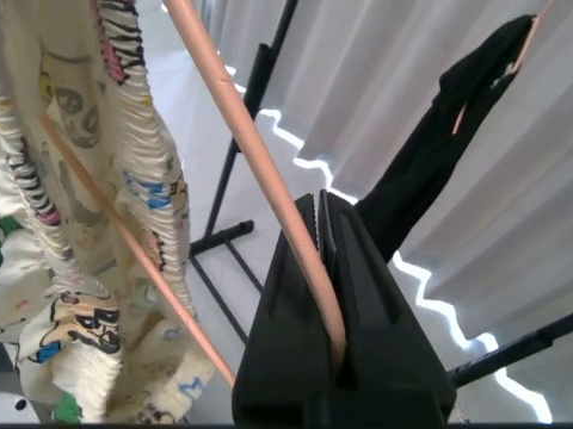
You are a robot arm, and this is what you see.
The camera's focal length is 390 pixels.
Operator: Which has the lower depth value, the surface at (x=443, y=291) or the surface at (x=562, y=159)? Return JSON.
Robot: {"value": "surface at (x=562, y=159)"}
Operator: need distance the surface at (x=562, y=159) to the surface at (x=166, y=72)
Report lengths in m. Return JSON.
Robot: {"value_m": 1.58}
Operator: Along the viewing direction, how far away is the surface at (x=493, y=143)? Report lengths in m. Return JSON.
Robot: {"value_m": 1.17}
